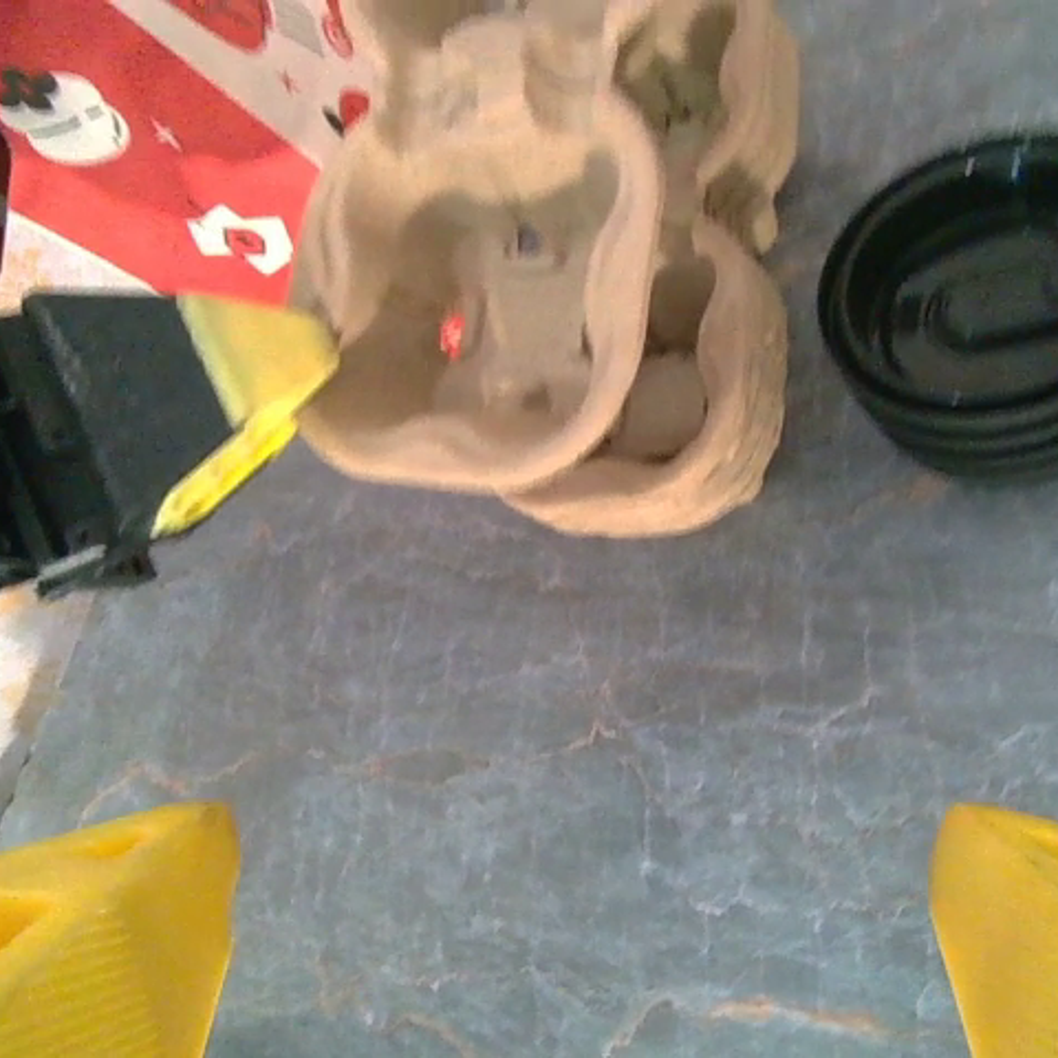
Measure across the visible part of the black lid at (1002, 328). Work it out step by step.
Actual size ~ 9.3 cm
Edge pixels: (1002, 139), (1002, 474)
Size in pixels = 474 - 139 = 335 px
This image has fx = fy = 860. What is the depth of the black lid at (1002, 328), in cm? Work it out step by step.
Depth = focal length * actual size / size in pixels = 860 * 9.3 / 335 = 23.9 cm
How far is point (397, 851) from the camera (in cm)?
37.1
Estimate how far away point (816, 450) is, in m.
0.313
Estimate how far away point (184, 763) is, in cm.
48.3
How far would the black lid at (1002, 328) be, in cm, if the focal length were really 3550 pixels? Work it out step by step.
Depth = focal length * actual size / size in pixels = 3550 * 9.3 / 335 = 98.6 cm
